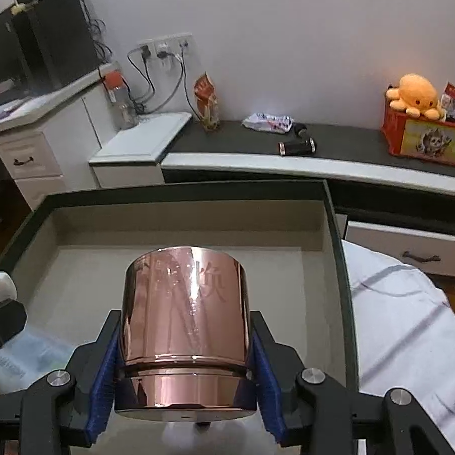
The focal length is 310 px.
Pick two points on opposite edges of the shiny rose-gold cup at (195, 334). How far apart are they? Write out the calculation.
True size ≈ 4.1 cm
Edges: (120, 334), (249, 334)
Size in pixels = 249 − 120 = 129 px
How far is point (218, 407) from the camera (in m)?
0.077
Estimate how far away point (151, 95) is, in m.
1.255
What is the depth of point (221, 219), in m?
0.281
